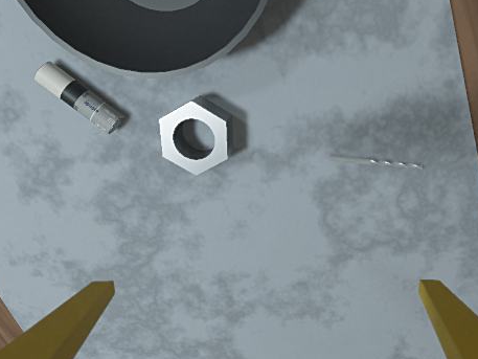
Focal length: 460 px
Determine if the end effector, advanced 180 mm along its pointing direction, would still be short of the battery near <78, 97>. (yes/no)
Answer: No
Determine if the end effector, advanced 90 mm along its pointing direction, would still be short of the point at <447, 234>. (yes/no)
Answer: Yes
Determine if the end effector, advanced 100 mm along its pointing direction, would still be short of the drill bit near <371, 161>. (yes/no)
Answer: Yes
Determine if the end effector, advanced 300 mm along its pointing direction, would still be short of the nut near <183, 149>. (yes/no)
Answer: No
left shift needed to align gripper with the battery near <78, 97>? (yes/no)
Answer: Yes
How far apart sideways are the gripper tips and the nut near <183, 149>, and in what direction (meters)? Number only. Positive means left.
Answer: 0.059
